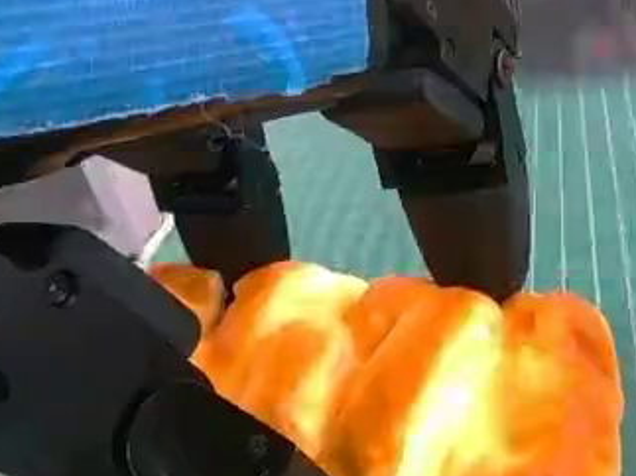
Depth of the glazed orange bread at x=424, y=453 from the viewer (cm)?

13.3 centimeters from the camera.

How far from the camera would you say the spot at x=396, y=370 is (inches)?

About 5.5 inches.

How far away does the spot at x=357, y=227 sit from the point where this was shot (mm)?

I'd estimate 282 millimeters.

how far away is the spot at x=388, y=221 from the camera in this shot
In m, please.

The spot at x=388, y=221 sits about 0.281 meters away.

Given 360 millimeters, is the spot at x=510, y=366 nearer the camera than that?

yes

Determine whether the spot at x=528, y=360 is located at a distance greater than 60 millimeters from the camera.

yes

